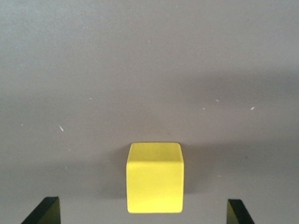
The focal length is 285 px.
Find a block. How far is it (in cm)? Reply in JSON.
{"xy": [155, 177], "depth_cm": 24.9}
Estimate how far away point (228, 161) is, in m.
0.29
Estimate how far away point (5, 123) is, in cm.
28.0
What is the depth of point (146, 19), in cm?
25.9
